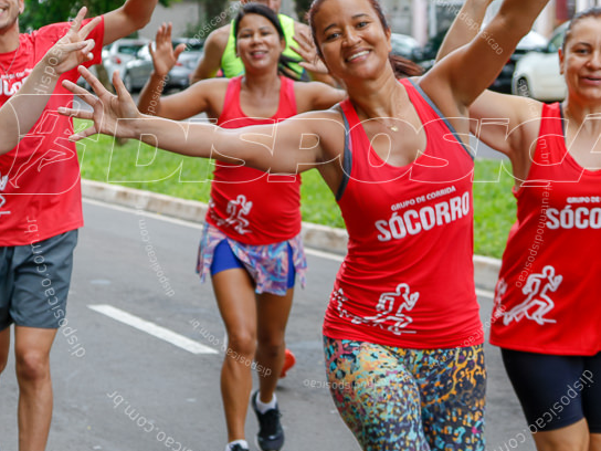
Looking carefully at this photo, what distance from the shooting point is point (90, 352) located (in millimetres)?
6783

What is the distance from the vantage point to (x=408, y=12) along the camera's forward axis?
3046 cm

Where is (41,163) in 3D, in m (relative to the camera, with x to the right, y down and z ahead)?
(-0.90, -0.22, 4.29)

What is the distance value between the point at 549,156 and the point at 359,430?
39.1 inches

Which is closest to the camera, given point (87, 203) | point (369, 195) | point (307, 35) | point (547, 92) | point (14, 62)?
point (369, 195)

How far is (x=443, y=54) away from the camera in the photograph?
3709mm

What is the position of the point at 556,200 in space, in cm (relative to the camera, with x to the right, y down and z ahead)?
(74, -7, 351)

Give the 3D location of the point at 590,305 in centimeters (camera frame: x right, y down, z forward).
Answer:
(83, 23, 350)

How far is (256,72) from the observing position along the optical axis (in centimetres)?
501

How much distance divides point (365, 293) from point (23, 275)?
5.15 feet

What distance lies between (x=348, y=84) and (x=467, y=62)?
0.32 metres

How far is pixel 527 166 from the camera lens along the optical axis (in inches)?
141

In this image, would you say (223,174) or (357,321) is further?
(223,174)

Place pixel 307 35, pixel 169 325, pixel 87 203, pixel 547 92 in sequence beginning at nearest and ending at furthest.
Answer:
1. pixel 307 35
2. pixel 169 325
3. pixel 87 203
4. pixel 547 92

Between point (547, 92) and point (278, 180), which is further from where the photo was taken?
point (547, 92)

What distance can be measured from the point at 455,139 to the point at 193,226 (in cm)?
800

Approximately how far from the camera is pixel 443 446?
3285 millimetres

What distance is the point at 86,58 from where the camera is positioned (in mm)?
3469

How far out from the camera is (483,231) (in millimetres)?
9262

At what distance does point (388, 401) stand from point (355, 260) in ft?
1.31

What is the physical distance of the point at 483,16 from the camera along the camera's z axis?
12.2 feet

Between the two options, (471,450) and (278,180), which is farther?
(278,180)

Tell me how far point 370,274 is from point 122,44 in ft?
96.1
